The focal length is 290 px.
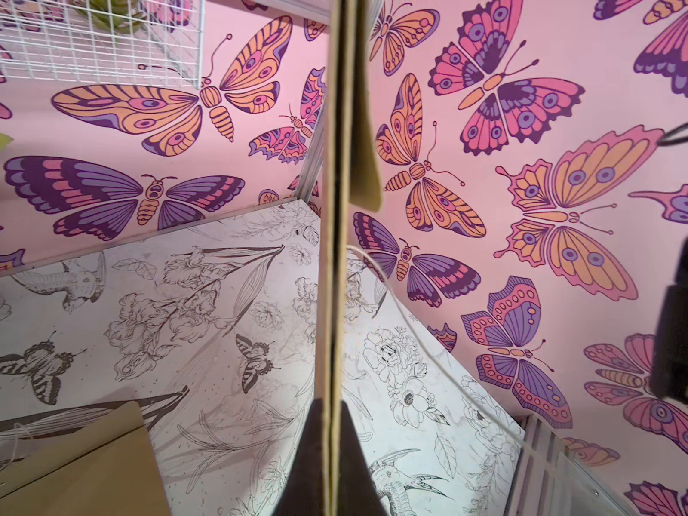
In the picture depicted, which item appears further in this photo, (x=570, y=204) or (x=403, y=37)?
(x=403, y=37)

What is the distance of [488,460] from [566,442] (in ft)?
0.656

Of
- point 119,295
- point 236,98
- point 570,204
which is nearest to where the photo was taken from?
point 119,295

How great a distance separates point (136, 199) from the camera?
0.494 meters

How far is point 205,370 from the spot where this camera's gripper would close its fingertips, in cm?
39.8

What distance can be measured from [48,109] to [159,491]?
449 mm

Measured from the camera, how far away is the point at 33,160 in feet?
1.174

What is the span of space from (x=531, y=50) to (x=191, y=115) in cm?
54.9

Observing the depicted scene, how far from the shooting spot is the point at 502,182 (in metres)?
0.529

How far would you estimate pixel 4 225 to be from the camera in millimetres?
377

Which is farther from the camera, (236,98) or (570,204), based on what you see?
(236,98)

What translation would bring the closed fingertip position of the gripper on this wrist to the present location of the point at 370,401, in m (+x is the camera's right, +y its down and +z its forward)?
(0.048, 0.180, 0.404)

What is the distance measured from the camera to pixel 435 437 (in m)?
0.509

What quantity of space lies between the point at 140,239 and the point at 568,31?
76.0 centimetres

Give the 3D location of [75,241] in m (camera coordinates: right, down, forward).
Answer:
(-0.448, -0.025, 0.461)

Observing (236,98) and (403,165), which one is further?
(403,165)

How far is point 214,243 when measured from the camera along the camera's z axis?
581mm

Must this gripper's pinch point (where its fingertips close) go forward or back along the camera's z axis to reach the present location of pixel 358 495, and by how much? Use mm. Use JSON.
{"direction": "back", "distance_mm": 36}

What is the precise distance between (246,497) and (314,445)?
14.91 inches

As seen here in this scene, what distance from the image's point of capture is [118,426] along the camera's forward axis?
0.328m

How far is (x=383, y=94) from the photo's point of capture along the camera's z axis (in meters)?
0.618

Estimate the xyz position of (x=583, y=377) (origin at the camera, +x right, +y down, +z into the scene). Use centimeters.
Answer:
(42.3, 19.8, 53.9)

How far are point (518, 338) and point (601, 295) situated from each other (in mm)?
154

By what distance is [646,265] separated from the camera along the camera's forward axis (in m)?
0.446

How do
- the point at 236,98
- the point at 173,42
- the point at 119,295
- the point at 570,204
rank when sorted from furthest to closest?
the point at 236,98
the point at 570,204
the point at 119,295
the point at 173,42

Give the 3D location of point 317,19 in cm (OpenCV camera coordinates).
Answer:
(-4.8, -39.2, 50.1)

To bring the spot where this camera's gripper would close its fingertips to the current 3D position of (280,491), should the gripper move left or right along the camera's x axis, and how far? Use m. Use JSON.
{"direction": "left", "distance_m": 0.077}
